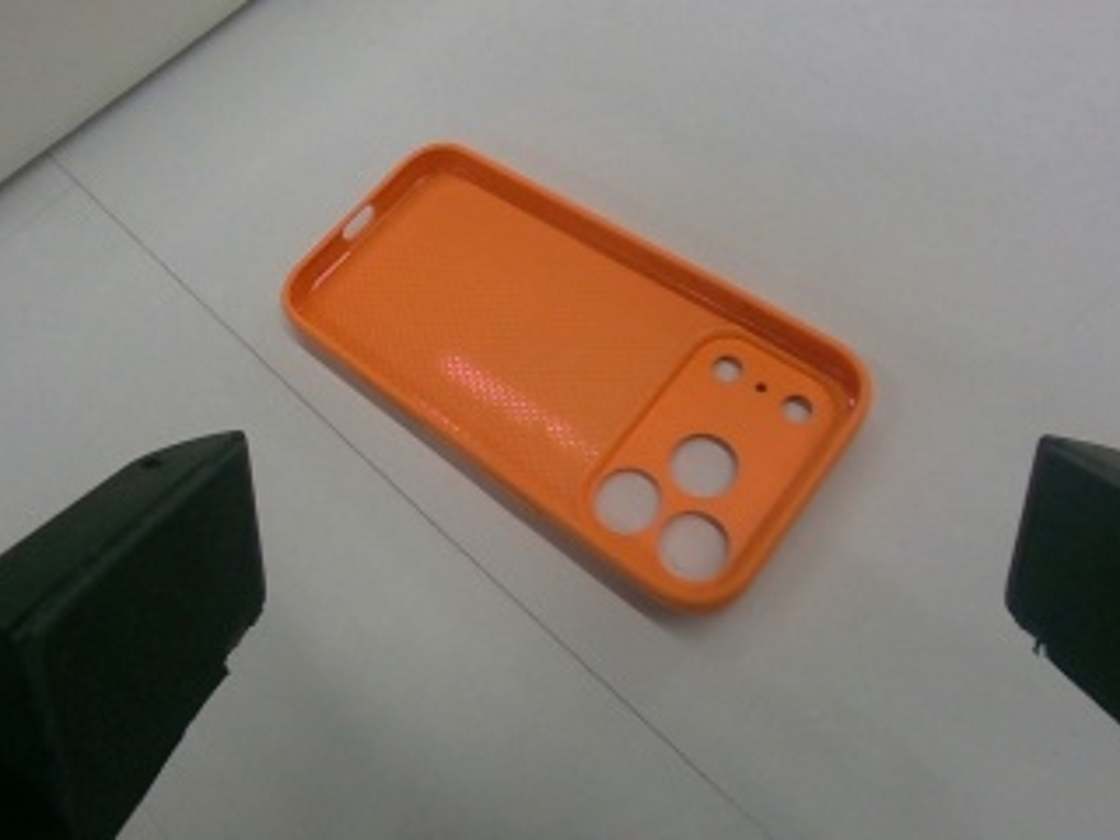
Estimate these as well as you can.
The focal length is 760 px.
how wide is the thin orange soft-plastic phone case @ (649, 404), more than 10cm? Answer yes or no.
no
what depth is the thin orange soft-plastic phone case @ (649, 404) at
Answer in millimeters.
Maybe 198mm.
